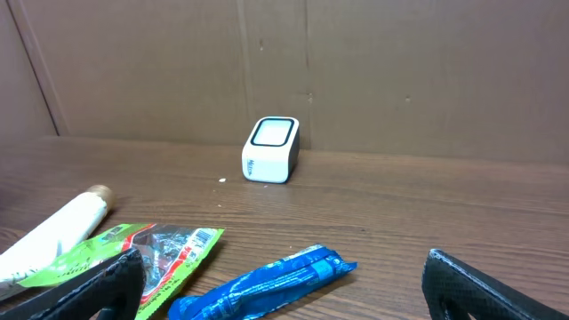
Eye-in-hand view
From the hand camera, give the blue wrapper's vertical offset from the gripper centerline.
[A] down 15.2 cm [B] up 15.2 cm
[A] down 15.2 cm
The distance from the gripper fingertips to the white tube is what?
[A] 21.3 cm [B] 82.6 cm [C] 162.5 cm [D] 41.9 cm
[D] 41.9 cm
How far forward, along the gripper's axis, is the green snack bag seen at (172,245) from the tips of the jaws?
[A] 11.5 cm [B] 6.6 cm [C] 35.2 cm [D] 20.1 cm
[D] 20.1 cm
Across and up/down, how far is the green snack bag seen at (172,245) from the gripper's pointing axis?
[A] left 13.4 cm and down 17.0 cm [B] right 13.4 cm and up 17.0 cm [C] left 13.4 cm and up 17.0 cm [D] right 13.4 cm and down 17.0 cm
[A] left 13.4 cm and down 17.0 cm
